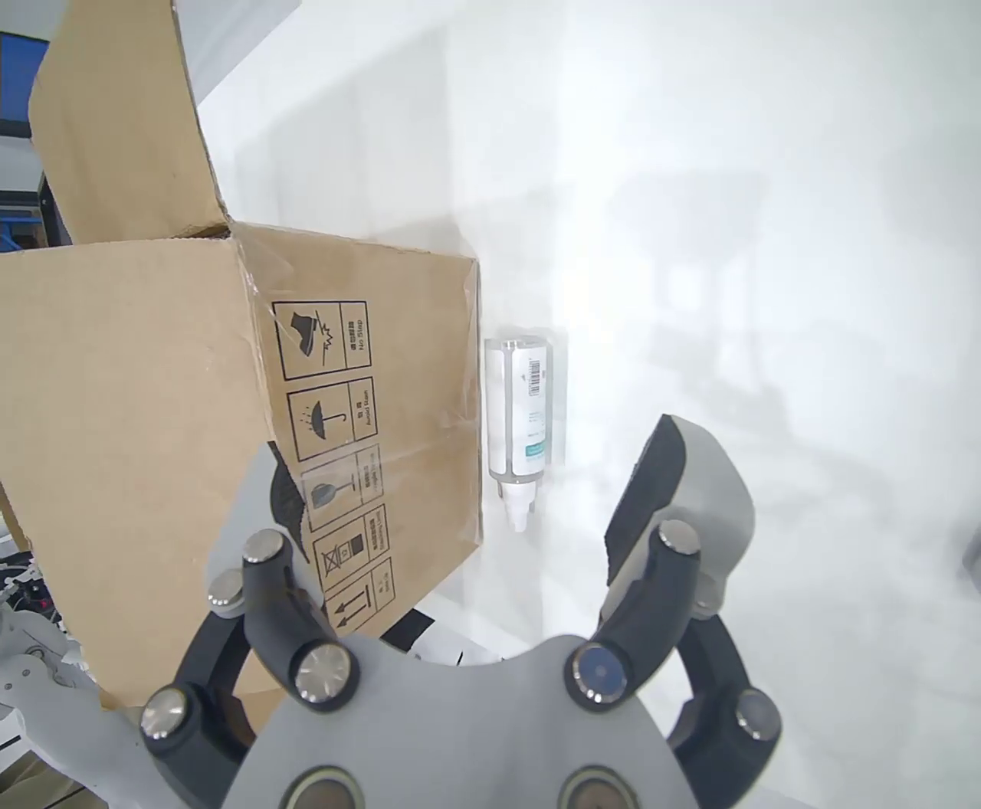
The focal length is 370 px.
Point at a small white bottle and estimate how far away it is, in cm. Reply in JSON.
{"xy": [516, 366], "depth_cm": 22.4}
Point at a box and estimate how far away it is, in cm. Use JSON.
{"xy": [175, 341], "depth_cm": 13.8}
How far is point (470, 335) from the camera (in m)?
0.266
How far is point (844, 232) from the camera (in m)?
0.150
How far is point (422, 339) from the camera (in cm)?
22.3
